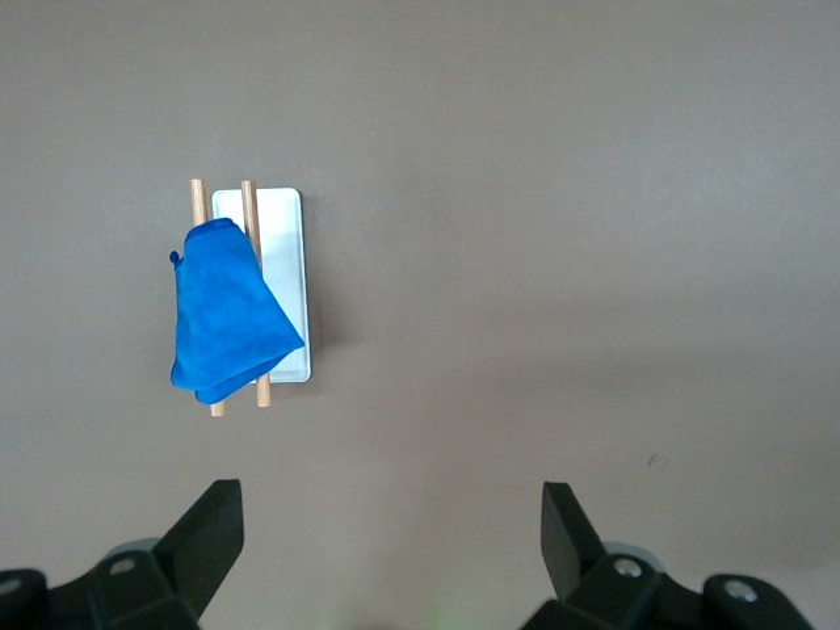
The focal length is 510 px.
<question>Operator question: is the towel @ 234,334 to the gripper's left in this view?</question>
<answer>Yes</answer>
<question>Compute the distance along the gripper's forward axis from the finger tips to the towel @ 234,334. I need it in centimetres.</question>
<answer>34.4 centimetres forward.</answer>
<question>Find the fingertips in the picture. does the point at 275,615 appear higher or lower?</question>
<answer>Lower.</answer>
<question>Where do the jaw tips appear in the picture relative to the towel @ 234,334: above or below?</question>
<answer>Below.</answer>
